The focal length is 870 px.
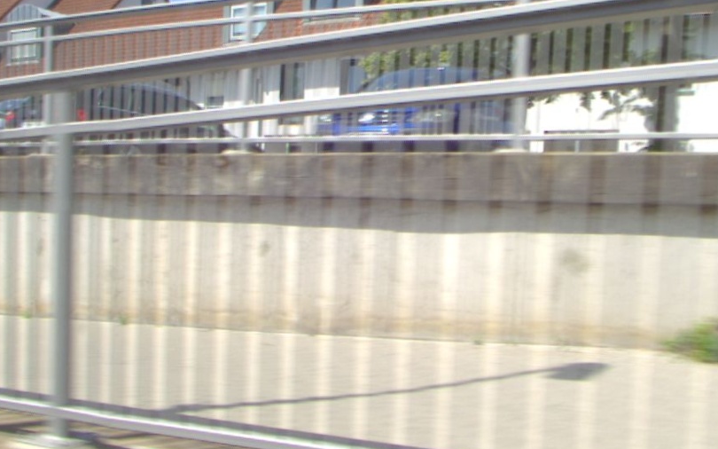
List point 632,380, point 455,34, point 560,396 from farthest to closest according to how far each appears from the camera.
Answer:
point 632,380 > point 560,396 > point 455,34

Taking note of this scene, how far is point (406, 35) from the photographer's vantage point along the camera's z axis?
94.0 inches

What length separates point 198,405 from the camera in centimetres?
405

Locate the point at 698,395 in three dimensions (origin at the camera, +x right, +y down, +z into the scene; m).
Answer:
(1.76, 0.86, 4.50)

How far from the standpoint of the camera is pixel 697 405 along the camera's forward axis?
4.25m

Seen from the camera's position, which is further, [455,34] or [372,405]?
[372,405]

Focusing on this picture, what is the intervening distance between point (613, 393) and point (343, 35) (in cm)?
284

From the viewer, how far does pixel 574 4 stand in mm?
2150

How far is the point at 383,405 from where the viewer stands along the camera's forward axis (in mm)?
4217

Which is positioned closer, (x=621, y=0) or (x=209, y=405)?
(x=621, y=0)

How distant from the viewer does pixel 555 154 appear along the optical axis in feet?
92.1

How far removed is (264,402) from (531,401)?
4.43ft

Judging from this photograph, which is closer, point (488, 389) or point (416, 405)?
point (416, 405)

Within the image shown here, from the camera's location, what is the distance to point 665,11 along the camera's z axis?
6.73ft

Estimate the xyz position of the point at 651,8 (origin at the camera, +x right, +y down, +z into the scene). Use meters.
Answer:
(0.68, -0.48, 2.07)

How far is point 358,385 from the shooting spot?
481 cm

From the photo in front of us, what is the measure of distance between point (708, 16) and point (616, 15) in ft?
0.67

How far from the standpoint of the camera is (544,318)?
6276 millimetres

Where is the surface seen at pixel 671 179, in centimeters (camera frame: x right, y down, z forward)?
(210, -28, 590)

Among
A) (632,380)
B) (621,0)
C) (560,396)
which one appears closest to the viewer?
(621,0)

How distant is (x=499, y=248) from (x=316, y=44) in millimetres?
4143

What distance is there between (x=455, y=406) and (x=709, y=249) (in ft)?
7.84

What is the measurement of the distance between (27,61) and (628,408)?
274 inches
